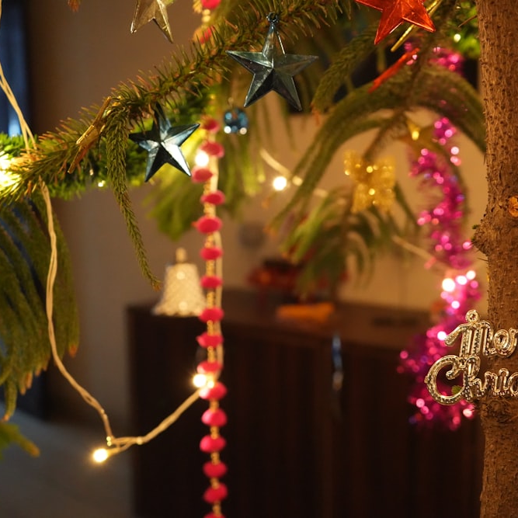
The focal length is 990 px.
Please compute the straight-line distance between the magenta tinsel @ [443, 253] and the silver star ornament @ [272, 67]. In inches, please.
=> 20.1 in.
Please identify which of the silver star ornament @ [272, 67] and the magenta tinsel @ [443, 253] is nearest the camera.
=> The silver star ornament.
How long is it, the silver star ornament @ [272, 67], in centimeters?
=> 5.3 cm.
